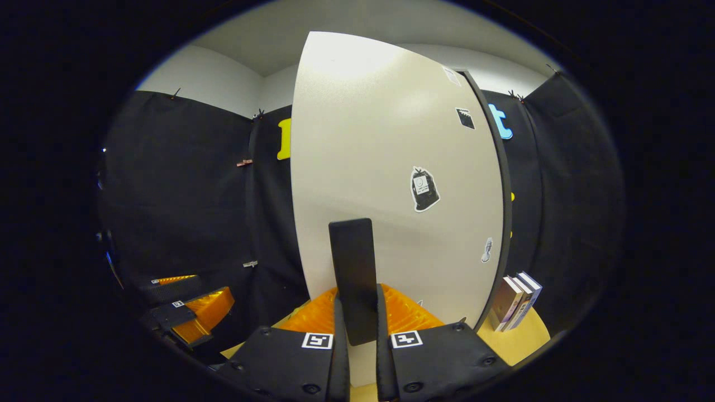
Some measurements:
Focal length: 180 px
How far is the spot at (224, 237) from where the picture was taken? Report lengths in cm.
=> 88.5 centimeters
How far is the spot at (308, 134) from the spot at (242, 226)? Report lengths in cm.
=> 103.0 centimeters
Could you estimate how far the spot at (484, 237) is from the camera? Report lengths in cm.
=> 23.4 centimeters
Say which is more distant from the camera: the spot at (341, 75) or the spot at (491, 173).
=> The spot at (491, 173)
